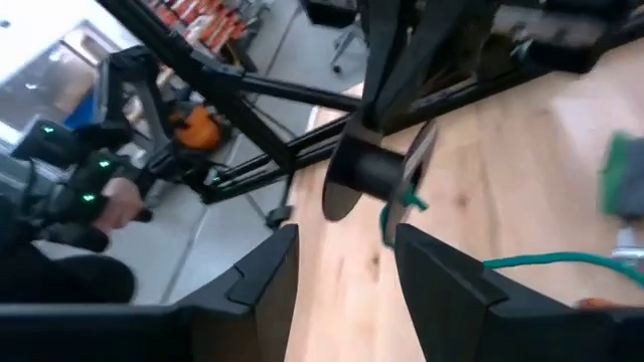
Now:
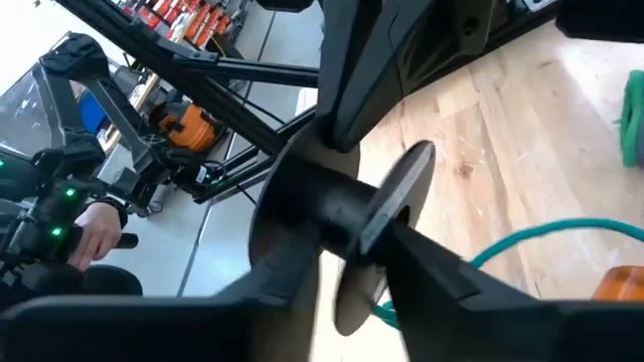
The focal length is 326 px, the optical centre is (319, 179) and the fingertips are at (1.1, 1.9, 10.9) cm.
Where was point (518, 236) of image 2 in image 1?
[507, 263]
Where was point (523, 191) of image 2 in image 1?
[514, 225]
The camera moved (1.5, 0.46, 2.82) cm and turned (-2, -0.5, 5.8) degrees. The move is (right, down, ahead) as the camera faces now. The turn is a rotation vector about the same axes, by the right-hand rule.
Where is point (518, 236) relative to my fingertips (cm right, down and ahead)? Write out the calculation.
Match in image 1: (507, 263)
Lens distortion: small
Corrected for the turn = (507, 263) rotated by (2, 0.5, -5.8) degrees = (516, 232)
Shift in y = 232 - 236 = -4 px, too small to triangulate
Estimated depth ~ 26.3 cm
Right of the camera ~ 16.2 cm
Down from the camera ~ 4.7 cm
From the fingertips = (right, down, depth) - fingertips = (16.2, 4.7, 26.3) - (1.1, 1.9, 10.9) = (15.1, 2.8, 15.4) cm
Between the fingers? no
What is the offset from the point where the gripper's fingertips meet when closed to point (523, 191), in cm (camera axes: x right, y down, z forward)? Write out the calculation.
Match in image 1: (514, 225)
Lens distortion: small
Corrected for the turn = (514, 225) rotated by (2, 0.5, -5.8) degrees = (520, 194)
Shift in x = 520 - 523 = -3 px, too small to triangulate
Estimated depth ~ 28.1 cm
Right of the camera ~ 17.8 cm
Down from the camera ~ 1.1 cm
From the fingertips = (right, down, depth) - fingertips = (17.8, 1.1, 28.1) - (1.1, 1.9, 10.9) = (16.7, -0.8, 17.2) cm
Between the fingers? no
